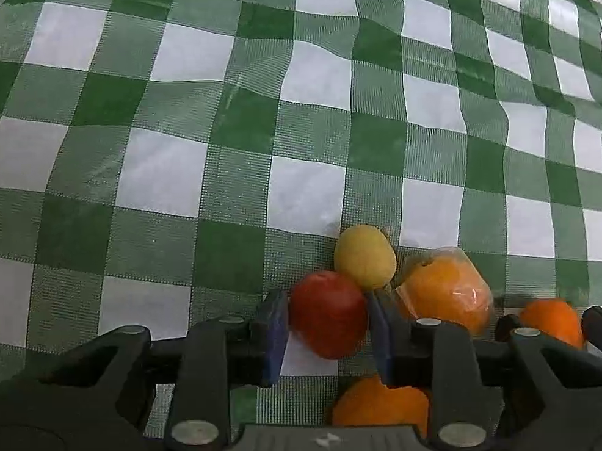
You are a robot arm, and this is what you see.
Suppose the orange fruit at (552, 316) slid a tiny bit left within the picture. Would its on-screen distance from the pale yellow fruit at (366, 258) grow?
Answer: No.
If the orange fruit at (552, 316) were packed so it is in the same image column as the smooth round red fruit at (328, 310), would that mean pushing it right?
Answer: No.
